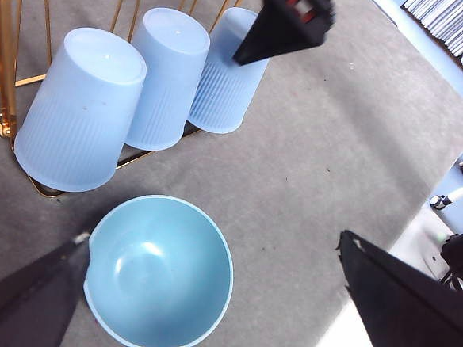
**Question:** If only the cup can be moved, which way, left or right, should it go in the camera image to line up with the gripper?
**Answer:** Right

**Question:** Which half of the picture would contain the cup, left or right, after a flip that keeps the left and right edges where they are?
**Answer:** Left

